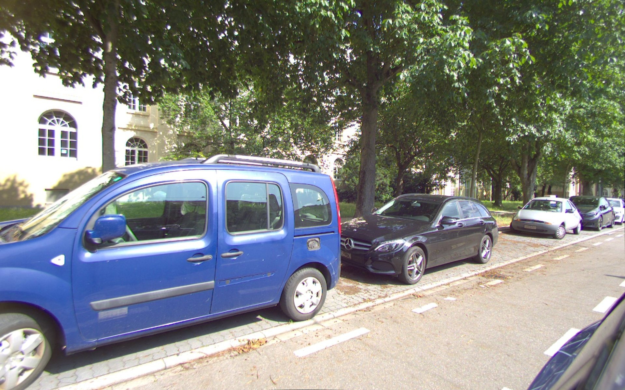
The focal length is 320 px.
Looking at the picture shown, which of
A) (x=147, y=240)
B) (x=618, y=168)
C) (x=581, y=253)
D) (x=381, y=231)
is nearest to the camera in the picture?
(x=147, y=240)

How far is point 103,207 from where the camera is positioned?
104 inches

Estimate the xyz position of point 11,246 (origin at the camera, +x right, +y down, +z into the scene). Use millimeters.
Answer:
(-2065, 368, 2249)

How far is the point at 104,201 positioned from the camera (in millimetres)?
2630

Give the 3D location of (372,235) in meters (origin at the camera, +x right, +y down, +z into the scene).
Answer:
(1.09, 0.72, 5.47)

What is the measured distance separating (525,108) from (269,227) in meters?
10.9

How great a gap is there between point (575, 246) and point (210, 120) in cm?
2010

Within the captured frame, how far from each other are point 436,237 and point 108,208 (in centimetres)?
511

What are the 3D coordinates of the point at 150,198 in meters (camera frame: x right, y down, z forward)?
(-1.34, 0.06, 2.76)

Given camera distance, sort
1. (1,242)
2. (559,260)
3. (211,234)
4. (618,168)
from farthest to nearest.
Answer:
(618,168) > (559,260) > (211,234) > (1,242)

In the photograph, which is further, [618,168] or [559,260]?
[618,168]

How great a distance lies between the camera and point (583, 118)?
18754mm

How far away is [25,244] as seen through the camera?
7.45ft

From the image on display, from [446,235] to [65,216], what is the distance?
5.79 m

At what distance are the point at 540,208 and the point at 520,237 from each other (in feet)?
7.51

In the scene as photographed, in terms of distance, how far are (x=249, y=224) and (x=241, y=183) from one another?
1.07m

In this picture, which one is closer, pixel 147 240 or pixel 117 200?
pixel 117 200

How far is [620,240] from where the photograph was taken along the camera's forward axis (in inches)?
448

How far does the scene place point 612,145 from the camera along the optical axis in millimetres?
22642

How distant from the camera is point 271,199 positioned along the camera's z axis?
364cm

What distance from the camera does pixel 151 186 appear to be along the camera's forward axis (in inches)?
113

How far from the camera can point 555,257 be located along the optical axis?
317 inches

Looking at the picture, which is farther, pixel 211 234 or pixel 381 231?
pixel 381 231
